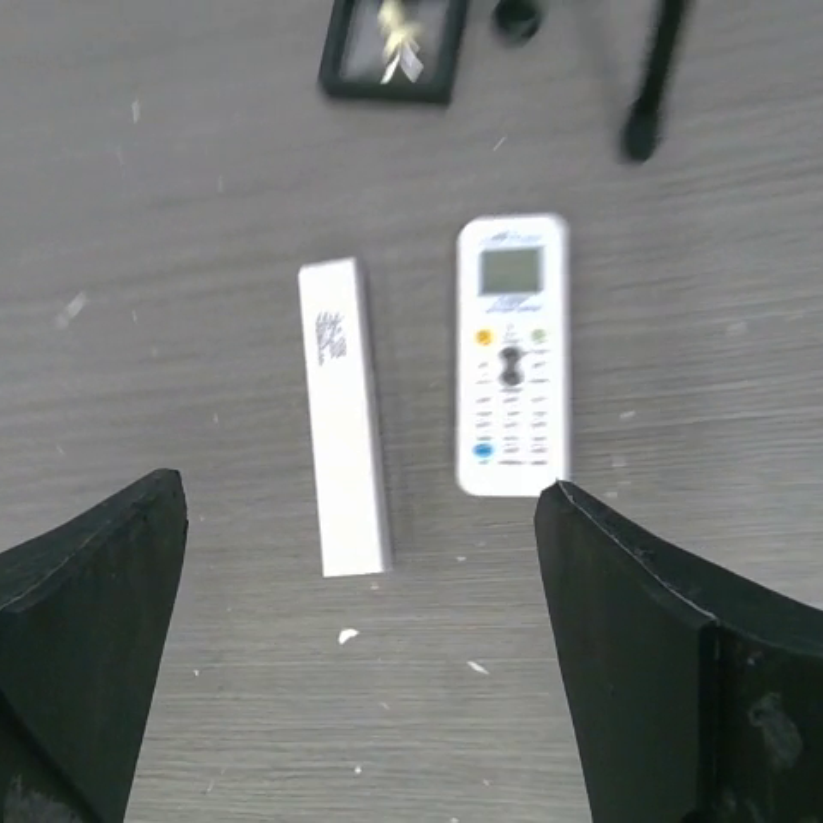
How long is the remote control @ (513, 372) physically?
131 mm
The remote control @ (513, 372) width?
50 mm
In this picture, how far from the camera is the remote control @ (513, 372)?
338 mm
